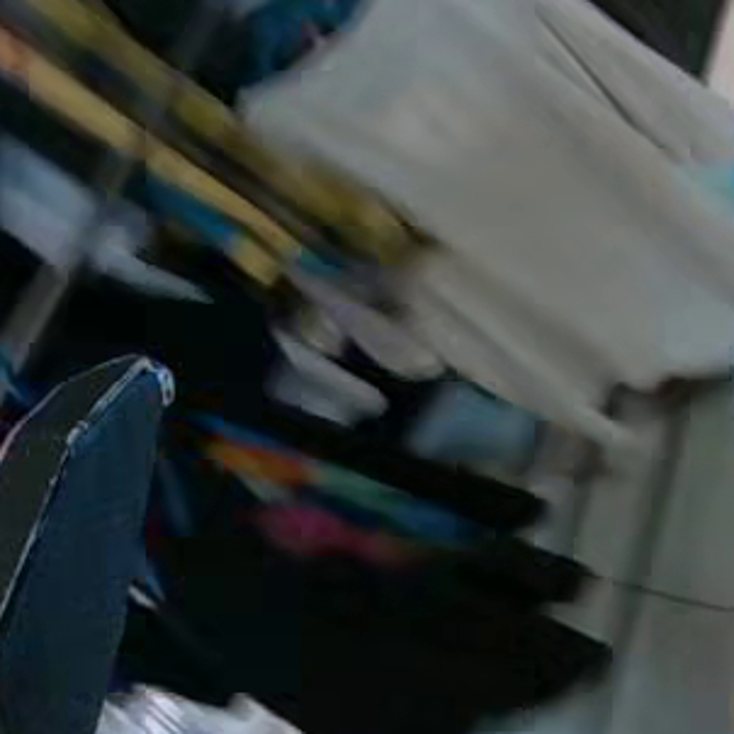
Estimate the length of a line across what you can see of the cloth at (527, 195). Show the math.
True size ≈ 35.0 cm
Opposite edges: (406, 307), (669, 65)
Size in pixels = sqrt((669 - 406)^2 + (307 - 65)^2) = 357 px
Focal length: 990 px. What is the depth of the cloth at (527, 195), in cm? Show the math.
Distance = focal length * true size / size in pixels = 990 * 35.0 / 357 = 97.1 cm
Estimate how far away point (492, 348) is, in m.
1.045
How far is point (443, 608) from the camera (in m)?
0.885
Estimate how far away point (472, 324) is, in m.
1.019
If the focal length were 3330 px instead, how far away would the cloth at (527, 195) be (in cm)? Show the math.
Distance = focal length * true size / size in pixels = 3330 * 35.0 / 357 = 326.5 cm
